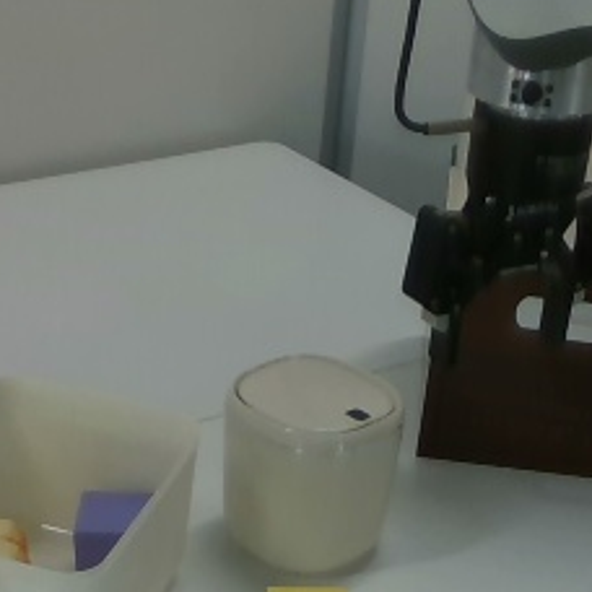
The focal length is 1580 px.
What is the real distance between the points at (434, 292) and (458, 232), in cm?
3.9
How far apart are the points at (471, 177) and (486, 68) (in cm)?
7.2
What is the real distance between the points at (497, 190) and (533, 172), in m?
0.026
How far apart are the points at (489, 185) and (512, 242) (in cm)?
4.1
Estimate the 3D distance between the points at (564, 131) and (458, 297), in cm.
12.0
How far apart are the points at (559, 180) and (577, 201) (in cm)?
5.7
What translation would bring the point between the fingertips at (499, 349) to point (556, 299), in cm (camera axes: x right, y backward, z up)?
3.9, -0.4, 3.3
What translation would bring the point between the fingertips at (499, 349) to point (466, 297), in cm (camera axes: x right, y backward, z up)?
-2.8, 5.4, 2.6
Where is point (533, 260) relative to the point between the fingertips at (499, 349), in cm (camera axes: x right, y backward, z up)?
1.7, 3.9, 5.2
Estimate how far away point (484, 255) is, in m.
0.994
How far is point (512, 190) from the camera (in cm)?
95.6
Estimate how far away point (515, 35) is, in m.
0.790
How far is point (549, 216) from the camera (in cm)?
99.9
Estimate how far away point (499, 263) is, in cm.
99.0
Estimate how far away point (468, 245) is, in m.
1.008
